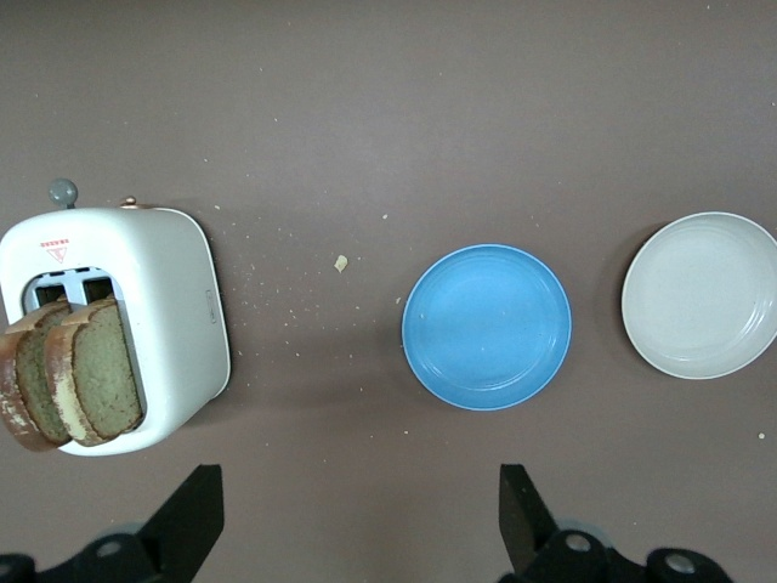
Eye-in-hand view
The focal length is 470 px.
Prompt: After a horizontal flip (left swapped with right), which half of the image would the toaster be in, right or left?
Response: Right.

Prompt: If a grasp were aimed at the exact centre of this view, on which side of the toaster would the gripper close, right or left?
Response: Right.

